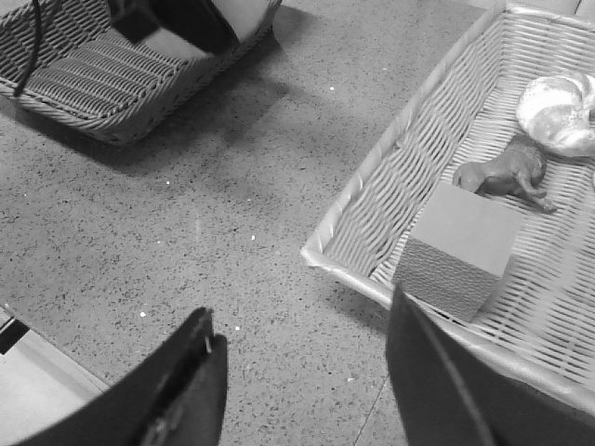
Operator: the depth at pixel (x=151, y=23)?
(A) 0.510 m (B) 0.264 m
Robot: (B) 0.264 m
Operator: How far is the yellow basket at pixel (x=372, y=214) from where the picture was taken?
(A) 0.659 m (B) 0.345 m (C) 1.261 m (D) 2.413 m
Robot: (B) 0.345 m
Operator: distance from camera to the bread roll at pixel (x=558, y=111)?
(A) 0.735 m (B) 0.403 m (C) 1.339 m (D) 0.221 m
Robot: (B) 0.403 m
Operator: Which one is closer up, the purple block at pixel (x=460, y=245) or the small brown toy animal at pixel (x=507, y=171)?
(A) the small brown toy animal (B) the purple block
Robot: (B) the purple block
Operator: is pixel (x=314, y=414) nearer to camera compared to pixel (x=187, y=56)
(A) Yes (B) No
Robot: (A) Yes
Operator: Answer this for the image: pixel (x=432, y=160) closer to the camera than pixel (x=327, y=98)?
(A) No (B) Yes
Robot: (B) Yes
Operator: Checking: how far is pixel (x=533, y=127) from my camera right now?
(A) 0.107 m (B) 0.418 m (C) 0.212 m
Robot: (B) 0.418 m
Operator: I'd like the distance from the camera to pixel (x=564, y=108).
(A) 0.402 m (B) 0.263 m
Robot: (A) 0.402 m
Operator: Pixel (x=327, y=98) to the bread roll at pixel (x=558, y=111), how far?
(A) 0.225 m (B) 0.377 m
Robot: (A) 0.225 m
